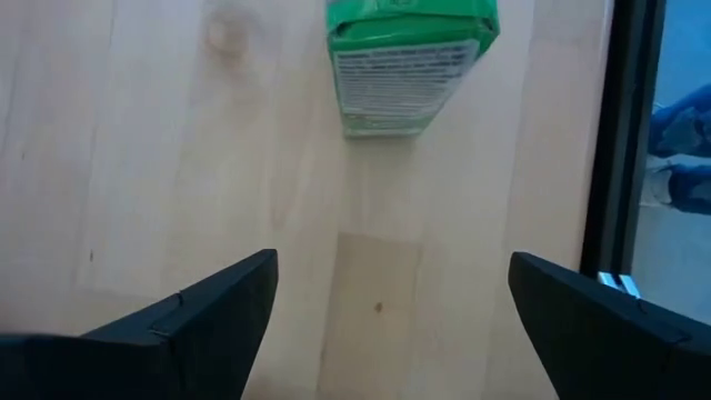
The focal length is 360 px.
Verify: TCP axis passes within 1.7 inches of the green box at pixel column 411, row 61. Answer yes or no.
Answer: No.
